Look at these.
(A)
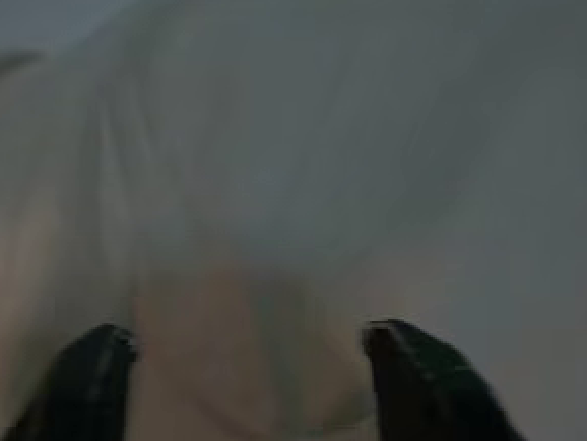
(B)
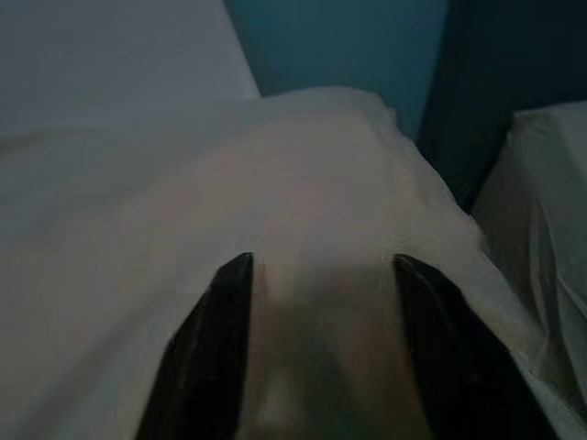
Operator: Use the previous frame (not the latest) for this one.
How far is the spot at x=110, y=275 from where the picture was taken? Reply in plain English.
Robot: 13.1 cm, roughly.
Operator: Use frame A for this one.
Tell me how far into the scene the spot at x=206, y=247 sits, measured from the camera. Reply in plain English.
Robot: Close to 13.5 cm.
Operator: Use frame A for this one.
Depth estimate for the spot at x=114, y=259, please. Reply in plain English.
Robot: Looks like 13.2 cm.
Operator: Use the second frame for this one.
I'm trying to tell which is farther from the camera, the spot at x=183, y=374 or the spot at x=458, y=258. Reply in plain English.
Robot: The farther one is the spot at x=458, y=258.
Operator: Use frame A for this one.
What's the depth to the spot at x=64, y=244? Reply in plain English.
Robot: It's 12.9 cm away.
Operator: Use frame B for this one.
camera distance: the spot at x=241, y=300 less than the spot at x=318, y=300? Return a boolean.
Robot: true
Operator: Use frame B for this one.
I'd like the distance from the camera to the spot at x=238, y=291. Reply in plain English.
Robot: That's 8.7 cm.
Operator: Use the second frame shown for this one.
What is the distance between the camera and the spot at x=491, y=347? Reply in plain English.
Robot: The camera is 7.4 cm from the spot at x=491, y=347.
